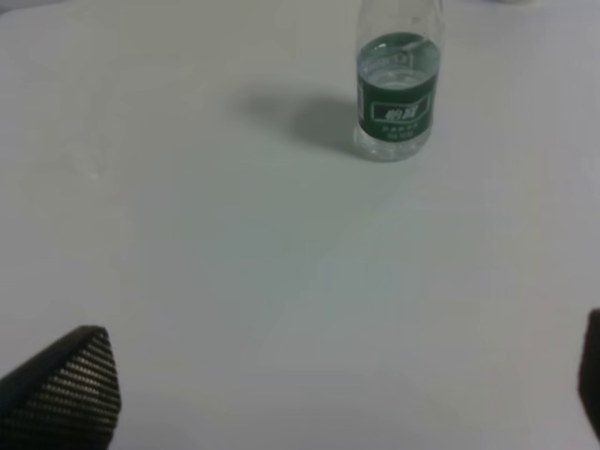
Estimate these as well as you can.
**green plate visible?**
no

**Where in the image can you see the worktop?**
(187, 234)

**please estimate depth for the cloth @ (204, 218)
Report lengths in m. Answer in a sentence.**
The camera can't see the cloth from here.

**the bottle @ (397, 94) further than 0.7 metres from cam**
no

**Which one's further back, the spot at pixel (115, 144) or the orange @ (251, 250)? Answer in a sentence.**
This photo doesn't show any orange.

